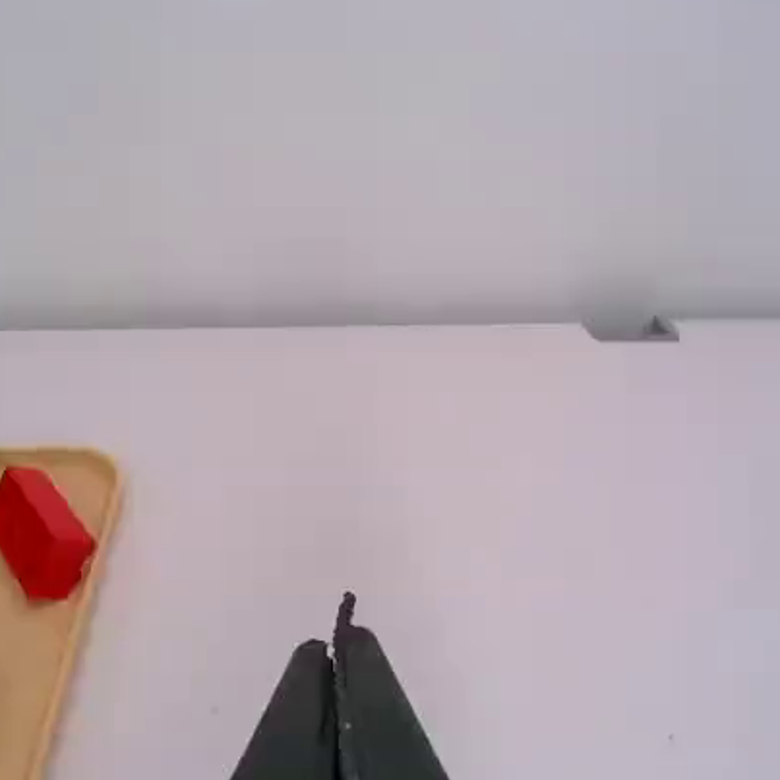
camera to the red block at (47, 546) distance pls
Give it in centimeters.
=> 33.0cm.
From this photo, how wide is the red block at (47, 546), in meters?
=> 0.038m.
